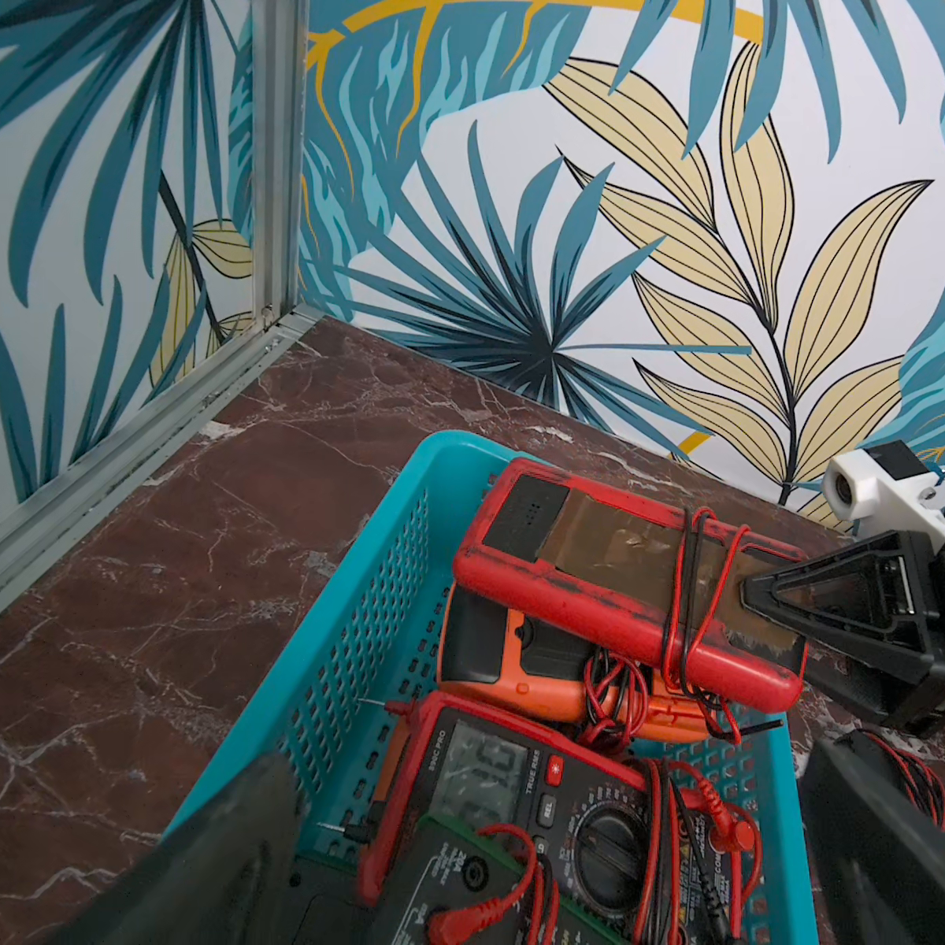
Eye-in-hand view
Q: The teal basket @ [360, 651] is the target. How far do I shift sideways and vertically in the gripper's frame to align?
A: Left 10.8 centimeters, down 13.4 centimeters
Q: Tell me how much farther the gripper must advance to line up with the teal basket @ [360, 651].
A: About 16.2 centimeters
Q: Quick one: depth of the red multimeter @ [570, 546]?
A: About 30.2 centimeters
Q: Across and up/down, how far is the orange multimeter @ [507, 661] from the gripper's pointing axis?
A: Left 2.5 centimeters, down 13.9 centimeters
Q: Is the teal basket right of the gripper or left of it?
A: Left
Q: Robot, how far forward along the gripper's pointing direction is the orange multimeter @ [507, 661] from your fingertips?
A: About 16.1 centimeters
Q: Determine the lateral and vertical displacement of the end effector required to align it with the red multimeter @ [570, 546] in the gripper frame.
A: Right 1.1 centimeters, down 8.5 centimeters
